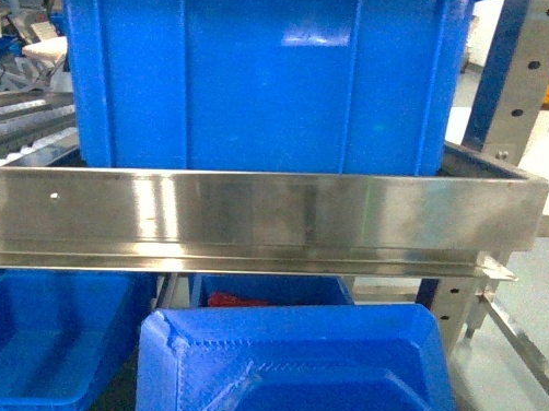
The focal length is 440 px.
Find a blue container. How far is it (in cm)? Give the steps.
Pixel: (319, 399)
Endpoints: (137, 400), (452, 400)
Size in pixels = 452 - 137 = 315 px
True size ≈ 4.4 cm
Depth = focal length · true size / size in pixels = 440 · 4.4 / 315 = 6.1 cm
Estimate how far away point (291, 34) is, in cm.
34.4
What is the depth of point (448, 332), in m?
0.65
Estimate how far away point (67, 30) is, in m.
0.35
